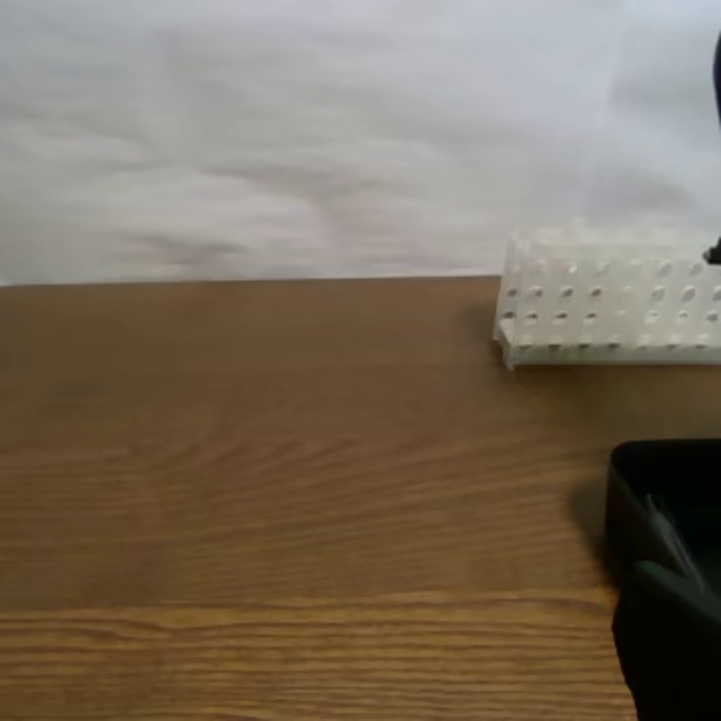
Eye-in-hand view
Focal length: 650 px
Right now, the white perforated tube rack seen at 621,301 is 17.3 inches from the gripper tips.
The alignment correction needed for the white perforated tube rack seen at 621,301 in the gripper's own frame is 8.7 inches to the right and 3.6 inches down.
